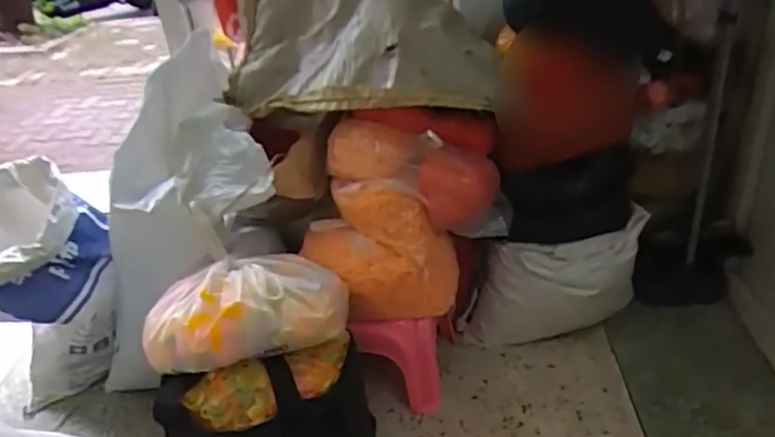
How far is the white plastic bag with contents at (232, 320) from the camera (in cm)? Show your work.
Edges: (142, 336), (347, 288)
Real size ≈ 40.7 cm
Size in the image = √((347 - 142)² + (336 - 288)²) = 211 px
Focal length ≈ 620 px
Depth = focal length × real size / size in the image = 620 × 40.7 / 211 = 119.6 cm
